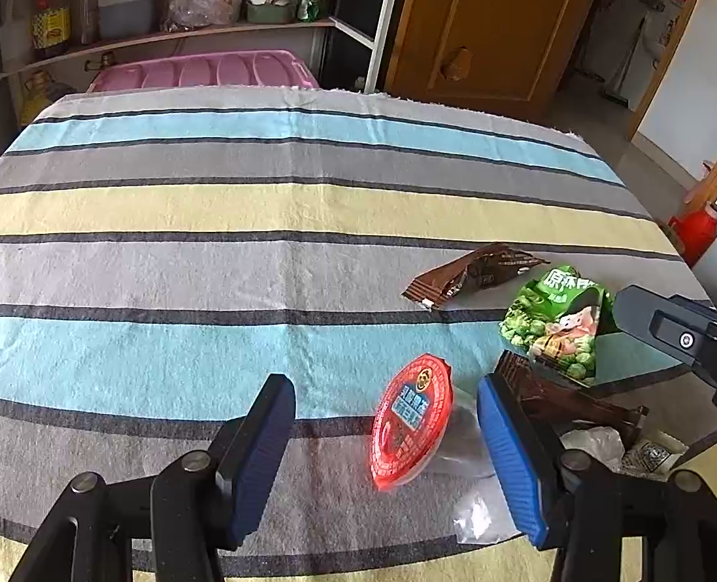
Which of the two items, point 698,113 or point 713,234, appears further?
point 698,113

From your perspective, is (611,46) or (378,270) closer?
(378,270)

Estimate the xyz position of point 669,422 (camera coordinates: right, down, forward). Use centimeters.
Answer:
(16.8, 7.4, 16.2)

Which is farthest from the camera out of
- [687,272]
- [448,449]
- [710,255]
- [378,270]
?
[710,255]

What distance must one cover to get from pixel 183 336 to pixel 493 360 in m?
0.14

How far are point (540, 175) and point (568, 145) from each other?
10.9cm

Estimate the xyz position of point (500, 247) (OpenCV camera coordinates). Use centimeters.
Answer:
(7.3, -2.2, 19.7)

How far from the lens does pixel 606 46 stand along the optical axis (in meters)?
2.38

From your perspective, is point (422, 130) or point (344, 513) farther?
point (422, 130)

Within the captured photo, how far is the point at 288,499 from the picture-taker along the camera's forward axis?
125mm

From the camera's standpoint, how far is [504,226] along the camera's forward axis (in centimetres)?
24.6

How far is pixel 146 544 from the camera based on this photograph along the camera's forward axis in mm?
103

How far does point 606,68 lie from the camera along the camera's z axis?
2.55 metres

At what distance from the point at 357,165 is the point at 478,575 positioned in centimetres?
24.3

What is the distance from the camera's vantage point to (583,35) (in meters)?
2.10

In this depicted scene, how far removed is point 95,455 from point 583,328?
0.667 ft

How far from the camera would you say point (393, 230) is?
224 millimetres

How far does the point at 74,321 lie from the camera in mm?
151

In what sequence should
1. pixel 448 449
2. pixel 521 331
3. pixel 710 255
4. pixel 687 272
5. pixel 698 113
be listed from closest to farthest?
pixel 448 449, pixel 521 331, pixel 687 272, pixel 710 255, pixel 698 113

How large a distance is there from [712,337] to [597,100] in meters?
3.29

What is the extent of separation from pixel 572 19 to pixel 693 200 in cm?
79.3

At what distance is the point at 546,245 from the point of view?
0.791 feet

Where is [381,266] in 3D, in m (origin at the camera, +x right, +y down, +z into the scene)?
(0.012, -0.013, 0.204)
